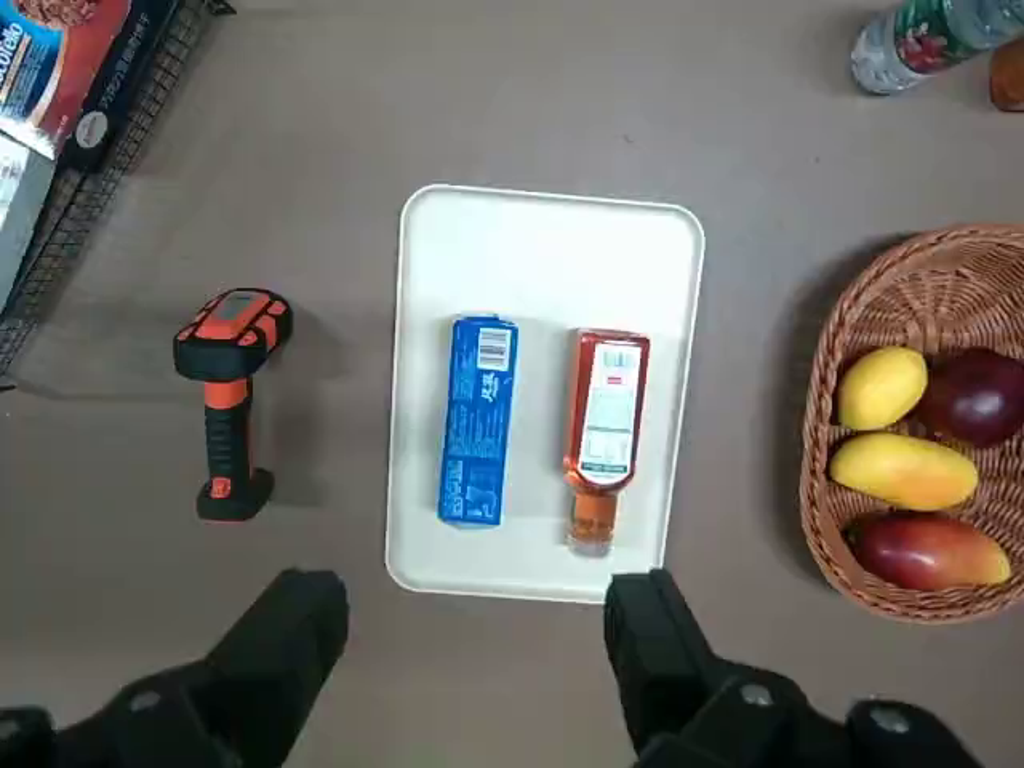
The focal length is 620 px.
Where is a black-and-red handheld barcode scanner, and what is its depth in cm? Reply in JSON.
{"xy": [232, 400], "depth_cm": 49.7}
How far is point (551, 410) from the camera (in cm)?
57.4
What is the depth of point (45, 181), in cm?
50.4
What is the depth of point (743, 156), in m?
0.534
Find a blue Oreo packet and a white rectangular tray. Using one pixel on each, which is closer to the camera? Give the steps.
Blue Oreo packet: at (477, 418), depth ≈ 51.8 cm
White rectangular tray: at (538, 552), depth ≈ 60.0 cm
Depths: 51.8 < 60.0
Closer to the camera: blue Oreo packet
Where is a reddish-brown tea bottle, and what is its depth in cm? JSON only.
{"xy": [608, 424], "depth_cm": 51.5}
